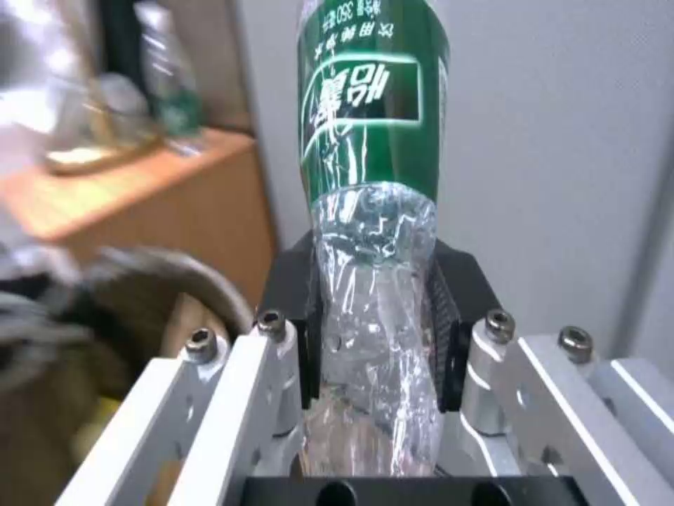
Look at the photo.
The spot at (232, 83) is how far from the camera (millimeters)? about 578 millimeters
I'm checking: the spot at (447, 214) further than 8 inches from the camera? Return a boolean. true
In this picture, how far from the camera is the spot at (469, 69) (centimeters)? about 29 centimeters
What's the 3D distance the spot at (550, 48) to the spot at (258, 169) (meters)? about 0.47 meters
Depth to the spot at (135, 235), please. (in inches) about 19 inches
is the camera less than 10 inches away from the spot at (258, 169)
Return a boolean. false
